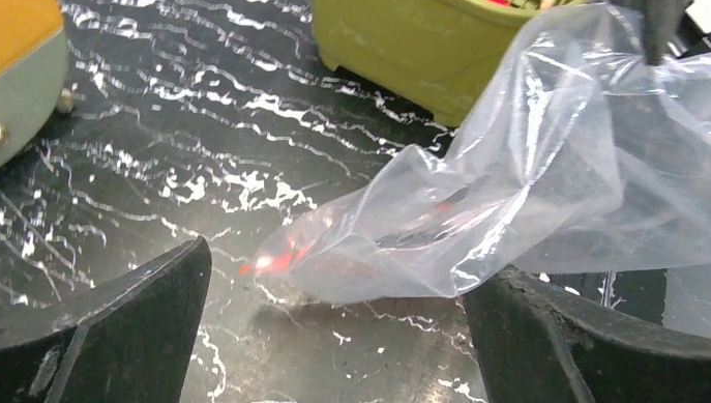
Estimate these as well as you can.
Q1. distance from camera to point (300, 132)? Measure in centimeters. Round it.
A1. roughly 48cm

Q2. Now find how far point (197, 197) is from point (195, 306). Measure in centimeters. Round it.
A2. roughly 31cm

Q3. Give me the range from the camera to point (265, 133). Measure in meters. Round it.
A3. roughly 0.47m

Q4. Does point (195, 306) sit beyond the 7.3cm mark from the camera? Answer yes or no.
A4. yes

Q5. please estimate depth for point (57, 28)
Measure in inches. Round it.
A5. roughly 15in

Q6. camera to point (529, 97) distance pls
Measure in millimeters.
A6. roughly 147mm

